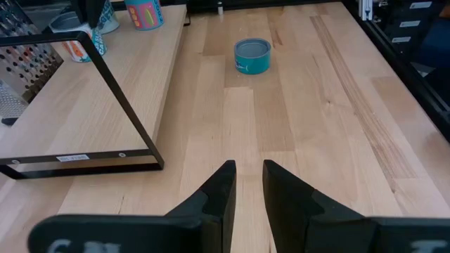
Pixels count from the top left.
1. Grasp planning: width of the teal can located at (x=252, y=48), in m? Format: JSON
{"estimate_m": 0.059}
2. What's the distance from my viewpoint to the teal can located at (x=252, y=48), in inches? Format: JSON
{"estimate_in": 15.7}
